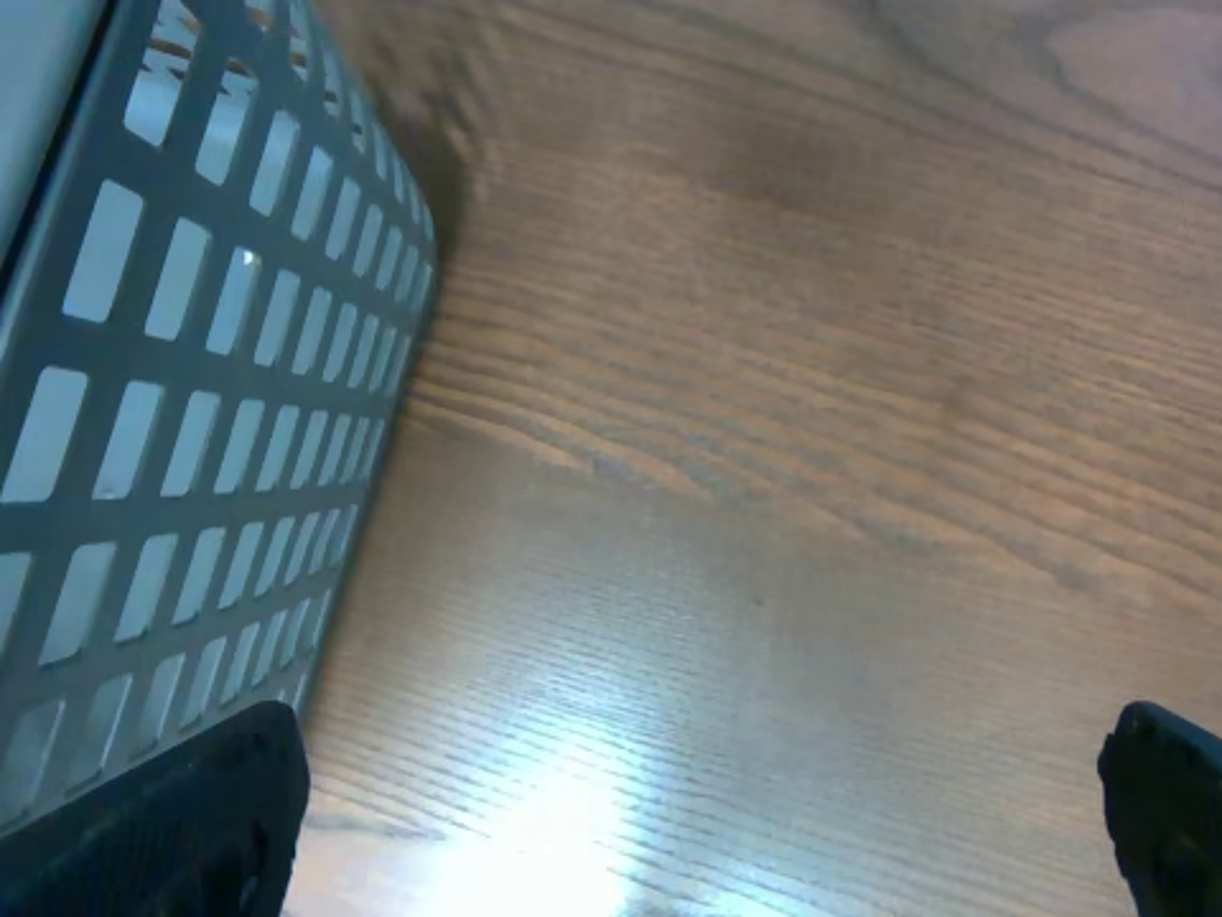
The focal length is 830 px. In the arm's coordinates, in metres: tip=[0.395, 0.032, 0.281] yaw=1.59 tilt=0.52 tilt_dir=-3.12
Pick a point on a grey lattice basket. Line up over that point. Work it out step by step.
Grey lattice basket: pixel (115, 543)
Going straight down, the gripper lands at: (691, 574)
Offset right in the picture ~ -0.133 m
Offset up in the picture ~ 0.020 m
Picture right, in the arm's axes = (cos(yaw), sin(yaw)) = (cos(1.59), sin(1.59)) = (-0.019, 1.000)
Picture up, in the arm's axes = (-sin(yaw), cos(yaw)) = (-1.000, -0.019)
Move = offset right * picture right + offset up * picture up = -0.133 * (-0.019, 1.000) + 0.020 * (-1.000, -0.019) = (-0.017, -0.133) m
Goal = tip + move = (0.395, 0.032) + (-0.017, -0.133) = (0.378, -0.101) m
Distance to move = sqrt((-0.017)**2 + (-0.133)**2) = 0.134 m
Lined up before the move (within 0.02 m)? 0.134 >= 0.02, so no
